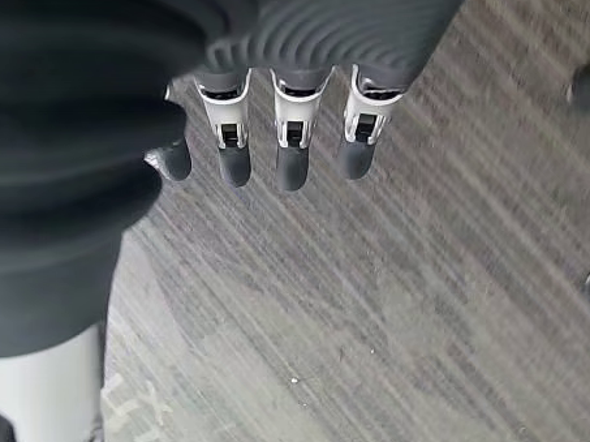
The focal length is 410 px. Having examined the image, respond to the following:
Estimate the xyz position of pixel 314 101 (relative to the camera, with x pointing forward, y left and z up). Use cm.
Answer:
(15.8, -0.7, 4.5)

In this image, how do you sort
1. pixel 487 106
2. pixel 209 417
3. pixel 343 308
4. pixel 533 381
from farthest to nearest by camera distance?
pixel 209 417
pixel 343 308
pixel 533 381
pixel 487 106

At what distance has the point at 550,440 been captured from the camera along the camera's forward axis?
27.41 inches

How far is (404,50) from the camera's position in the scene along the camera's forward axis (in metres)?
0.10

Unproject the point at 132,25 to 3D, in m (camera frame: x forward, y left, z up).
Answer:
(0.053, 0.022, 0.026)

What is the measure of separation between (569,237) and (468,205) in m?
0.13

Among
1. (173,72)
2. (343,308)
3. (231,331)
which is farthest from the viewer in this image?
(231,331)

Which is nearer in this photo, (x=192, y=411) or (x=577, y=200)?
(x=577, y=200)

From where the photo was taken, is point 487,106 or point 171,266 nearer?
point 487,106

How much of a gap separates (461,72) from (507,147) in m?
0.11

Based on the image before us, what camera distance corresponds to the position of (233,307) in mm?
945

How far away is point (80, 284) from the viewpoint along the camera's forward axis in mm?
61

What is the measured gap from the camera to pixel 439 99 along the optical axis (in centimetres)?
57.1

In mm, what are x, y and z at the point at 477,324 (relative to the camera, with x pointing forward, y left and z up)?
(671, -284, -163)

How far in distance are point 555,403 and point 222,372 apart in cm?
73.6

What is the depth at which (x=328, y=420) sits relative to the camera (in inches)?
36.95

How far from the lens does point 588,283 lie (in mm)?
584

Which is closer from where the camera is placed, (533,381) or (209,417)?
(533,381)

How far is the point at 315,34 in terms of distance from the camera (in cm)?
8.6

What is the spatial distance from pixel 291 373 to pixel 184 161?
2.802ft

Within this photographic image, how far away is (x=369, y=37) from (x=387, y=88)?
42mm

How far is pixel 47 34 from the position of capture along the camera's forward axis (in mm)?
46

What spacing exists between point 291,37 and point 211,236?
0.83 m
